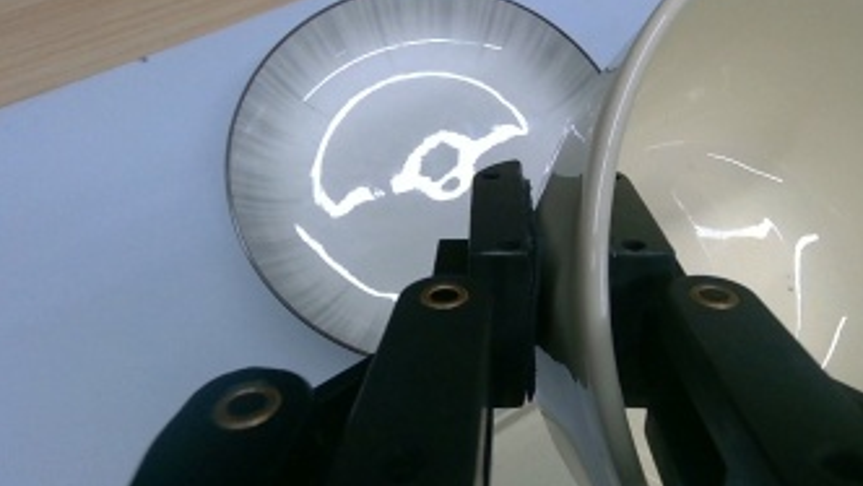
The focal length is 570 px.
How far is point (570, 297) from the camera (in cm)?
8.0
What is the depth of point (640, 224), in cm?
9.0
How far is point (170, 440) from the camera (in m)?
0.055
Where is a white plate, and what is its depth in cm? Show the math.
Position in the image: (419, 87)
Endpoints: (254, 264), (523, 11)
Apparent span = √((523 - 254)² + (264 - 11)²) = 369 px
True span ≈ 17.1 cm
Depth = focal length × true span / apparent span = 570 × 17.1 / 369 = 26.4 cm
